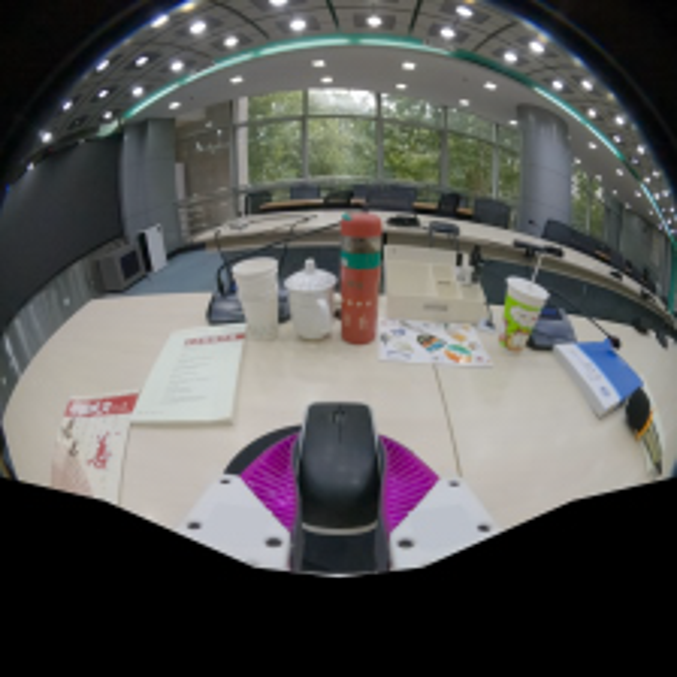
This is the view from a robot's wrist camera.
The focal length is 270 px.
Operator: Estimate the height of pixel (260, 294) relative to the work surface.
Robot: 3.7 in
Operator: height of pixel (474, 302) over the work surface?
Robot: 2.0 in
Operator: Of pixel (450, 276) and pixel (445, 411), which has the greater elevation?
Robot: pixel (450, 276)
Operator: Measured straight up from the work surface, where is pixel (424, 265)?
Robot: 3.7 in
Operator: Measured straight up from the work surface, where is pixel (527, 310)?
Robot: 4.0 in
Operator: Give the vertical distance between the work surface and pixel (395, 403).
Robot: 0.0 in
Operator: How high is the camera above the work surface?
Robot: 10.8 in
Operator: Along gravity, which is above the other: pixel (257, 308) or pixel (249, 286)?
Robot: pixel (249, 286)
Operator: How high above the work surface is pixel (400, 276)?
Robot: 2.9 in
